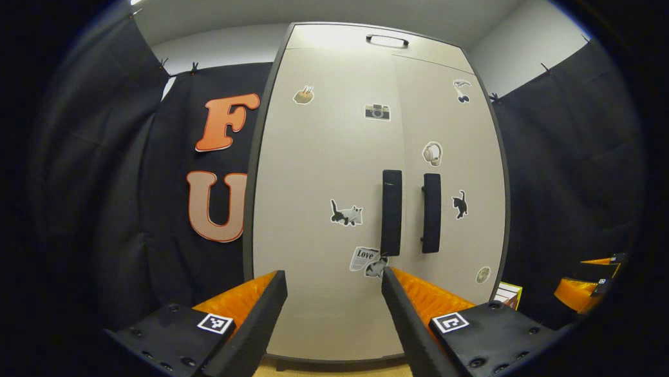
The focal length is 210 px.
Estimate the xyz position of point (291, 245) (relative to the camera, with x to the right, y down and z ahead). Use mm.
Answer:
(-81, 122, 369)

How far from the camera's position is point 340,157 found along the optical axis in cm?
39.2

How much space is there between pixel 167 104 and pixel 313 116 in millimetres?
1132

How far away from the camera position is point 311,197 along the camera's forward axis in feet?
1.25

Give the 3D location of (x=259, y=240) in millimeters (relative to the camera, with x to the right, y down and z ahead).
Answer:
(-143, 114, 367)

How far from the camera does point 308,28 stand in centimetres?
46.2

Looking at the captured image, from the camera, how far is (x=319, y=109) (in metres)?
0.40

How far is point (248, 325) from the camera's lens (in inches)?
2.84

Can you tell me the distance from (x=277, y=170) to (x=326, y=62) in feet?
1.09

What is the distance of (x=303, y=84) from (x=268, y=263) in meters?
0.44

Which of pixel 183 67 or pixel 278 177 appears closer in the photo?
pixel 278 177

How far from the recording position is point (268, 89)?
0.41 meters

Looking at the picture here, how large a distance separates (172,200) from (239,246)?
1.573 feet

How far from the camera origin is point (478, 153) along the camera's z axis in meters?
0.40

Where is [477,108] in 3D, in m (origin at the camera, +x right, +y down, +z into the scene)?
(0.388, -0.238, 0.418)

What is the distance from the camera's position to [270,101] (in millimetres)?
401

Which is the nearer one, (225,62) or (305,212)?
(305,212)

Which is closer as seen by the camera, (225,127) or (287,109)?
(287,109)

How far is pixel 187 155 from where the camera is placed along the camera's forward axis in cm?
88.3

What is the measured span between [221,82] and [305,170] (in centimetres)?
110.6

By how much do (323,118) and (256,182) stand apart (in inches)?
7.81
